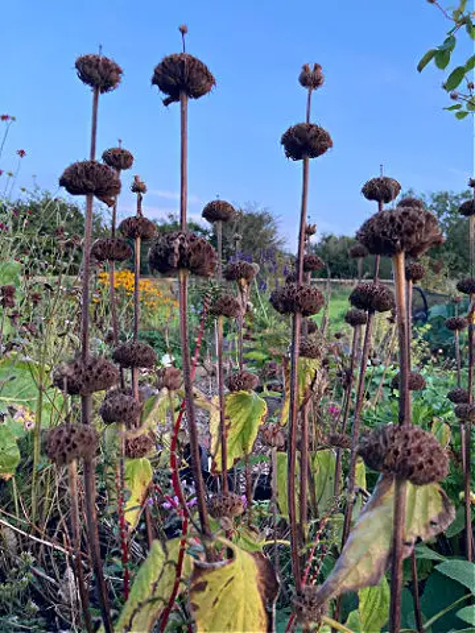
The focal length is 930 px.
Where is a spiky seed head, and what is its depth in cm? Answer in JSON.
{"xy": [182, 77], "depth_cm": 62.9}
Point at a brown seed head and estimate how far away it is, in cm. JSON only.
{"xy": [305, 141], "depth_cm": 71.6}
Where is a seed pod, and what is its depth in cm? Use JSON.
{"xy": [405, 454], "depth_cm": 53.4}
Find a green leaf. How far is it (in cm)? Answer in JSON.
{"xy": [379, 534], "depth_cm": 56.4}
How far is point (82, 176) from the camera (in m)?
0.647
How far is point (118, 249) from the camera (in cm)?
79.0
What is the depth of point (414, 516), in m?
0.585
